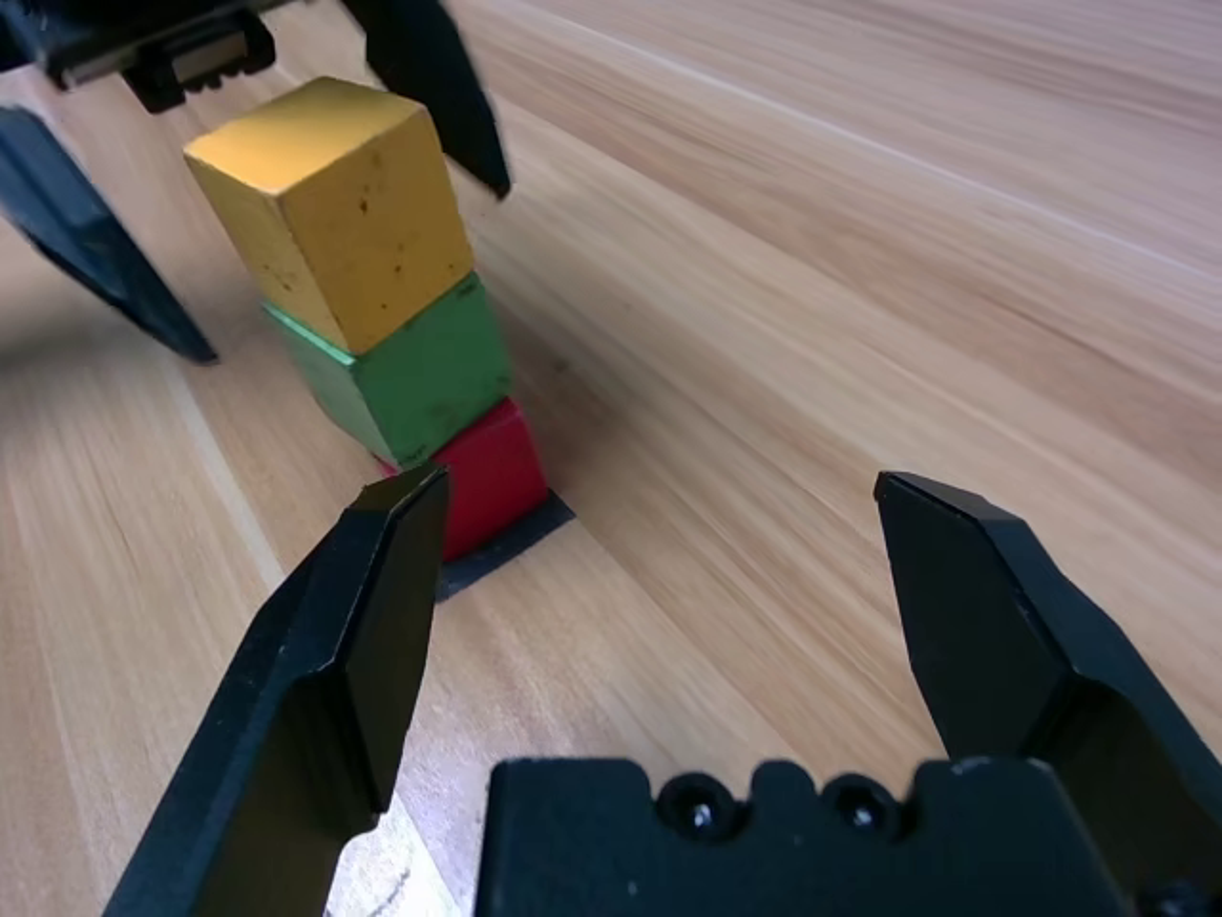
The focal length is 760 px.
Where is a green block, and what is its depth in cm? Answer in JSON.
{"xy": [434, 377], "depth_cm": 18.1}
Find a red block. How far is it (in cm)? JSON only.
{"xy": [499, 486], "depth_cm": 20.8}
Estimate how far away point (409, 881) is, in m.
0.161
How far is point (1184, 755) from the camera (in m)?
0.070
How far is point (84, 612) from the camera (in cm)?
22.1
